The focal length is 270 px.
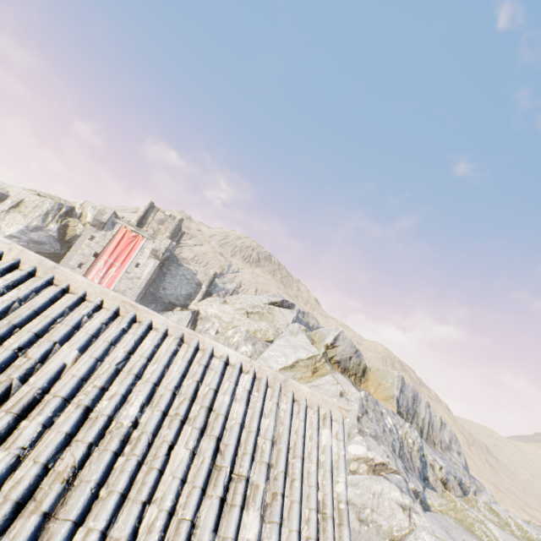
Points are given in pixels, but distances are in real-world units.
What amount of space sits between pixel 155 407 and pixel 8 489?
0.99 meters

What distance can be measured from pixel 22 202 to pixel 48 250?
7998 millimetres

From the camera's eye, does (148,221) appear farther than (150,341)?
Yes

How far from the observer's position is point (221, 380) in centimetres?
299

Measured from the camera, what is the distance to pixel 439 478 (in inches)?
708

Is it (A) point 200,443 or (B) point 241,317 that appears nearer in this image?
(A) point 200,443

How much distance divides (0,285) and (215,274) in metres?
35.2

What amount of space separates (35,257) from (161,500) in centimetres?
270

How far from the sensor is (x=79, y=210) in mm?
35969

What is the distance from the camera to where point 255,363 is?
10.9ft

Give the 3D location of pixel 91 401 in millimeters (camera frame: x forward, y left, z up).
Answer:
(2273, 1503, -1098)

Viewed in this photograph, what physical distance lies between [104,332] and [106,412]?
32.7 inches

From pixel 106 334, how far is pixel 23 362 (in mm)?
655

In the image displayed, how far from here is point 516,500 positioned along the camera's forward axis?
41000mm

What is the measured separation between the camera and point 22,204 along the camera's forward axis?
33156 mm

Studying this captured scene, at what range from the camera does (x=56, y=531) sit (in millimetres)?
1722

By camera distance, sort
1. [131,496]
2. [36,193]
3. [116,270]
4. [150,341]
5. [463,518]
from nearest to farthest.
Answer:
1. [131,496]
2. [150,341]
3. [463,518]
4. [116,270]
5. [36,193]

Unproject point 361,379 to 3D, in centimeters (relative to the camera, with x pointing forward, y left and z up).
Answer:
(2530, -850, -1016)

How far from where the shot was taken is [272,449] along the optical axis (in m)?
2.74

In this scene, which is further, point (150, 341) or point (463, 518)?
point (463, 518)

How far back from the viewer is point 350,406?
15.2m

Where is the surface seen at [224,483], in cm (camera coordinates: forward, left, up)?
(230, 39, -181)

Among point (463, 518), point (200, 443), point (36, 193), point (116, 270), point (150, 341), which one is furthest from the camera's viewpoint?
point (36, 193)
